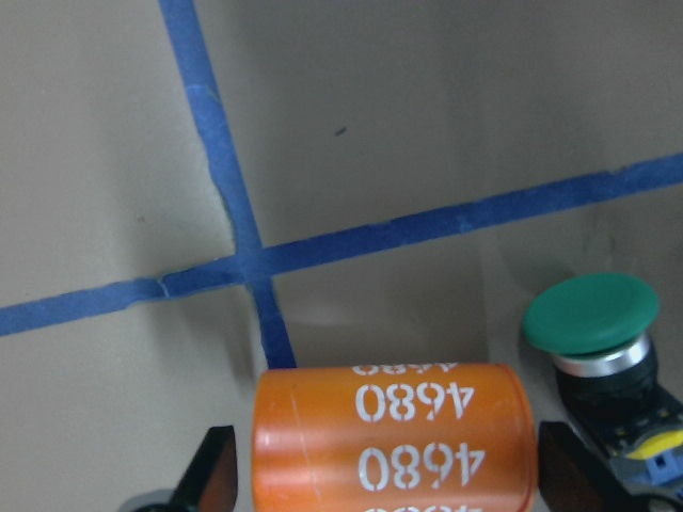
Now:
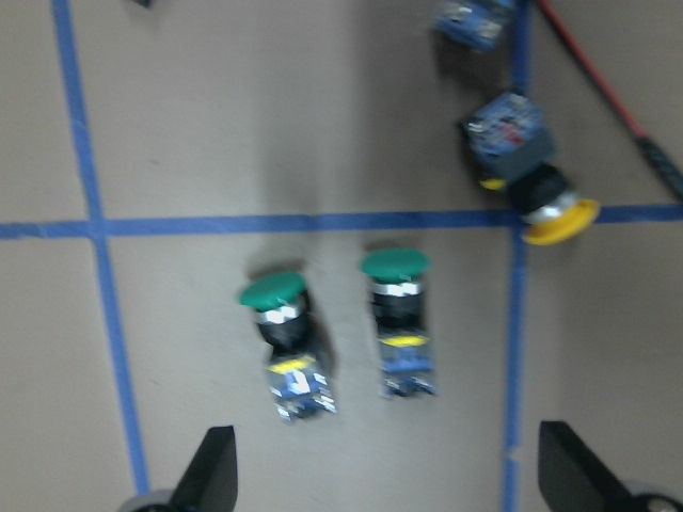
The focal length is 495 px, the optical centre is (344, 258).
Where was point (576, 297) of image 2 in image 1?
out of view
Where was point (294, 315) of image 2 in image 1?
[642, 351]
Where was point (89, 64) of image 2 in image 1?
out of view
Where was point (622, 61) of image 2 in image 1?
out of view
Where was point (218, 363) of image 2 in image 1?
hidden
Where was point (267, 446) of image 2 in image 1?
out of view
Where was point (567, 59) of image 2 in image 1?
out of view
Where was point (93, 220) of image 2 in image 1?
[248, 252]
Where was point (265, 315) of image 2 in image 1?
[598, 361]
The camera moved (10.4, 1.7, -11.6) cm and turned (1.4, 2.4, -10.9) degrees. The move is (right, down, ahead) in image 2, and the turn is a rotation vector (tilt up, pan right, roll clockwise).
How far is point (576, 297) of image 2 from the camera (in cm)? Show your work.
Match in image 1: out of view, so can't triangulate
Depth by eye: about 29.7 cm
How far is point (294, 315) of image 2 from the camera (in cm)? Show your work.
Match in image 1: (642, 351)
Lens distortion: small
With the camera's turn undone = (642, 351) rotated by (-1.4, -2.4, 10.9) degrees = (593, 413)
Shift in x = 593 - 294 = 299 px
Pixels from centre = 593 - 344 = 249 px
Depth = (focal length * move right - pixels from centre * move ahead) / shift = (495 * 10.4 - 249 * (-11.6)) / 299 = (5148 - (-2888.4)) / 299 = 8036.4 / 299 = 26.9 cm
